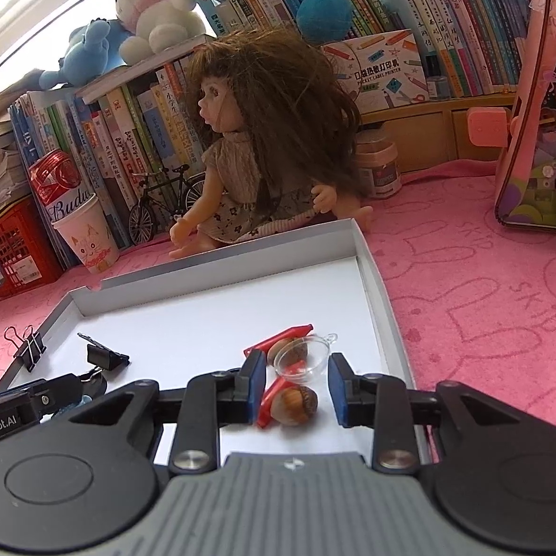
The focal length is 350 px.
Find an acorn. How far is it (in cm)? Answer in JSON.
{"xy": [295, 405], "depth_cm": 16.2}
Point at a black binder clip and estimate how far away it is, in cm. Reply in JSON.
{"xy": [30, 347], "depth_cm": 24.7}
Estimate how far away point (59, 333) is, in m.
0.291
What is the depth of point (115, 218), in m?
0.486
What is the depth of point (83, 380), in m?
0.219
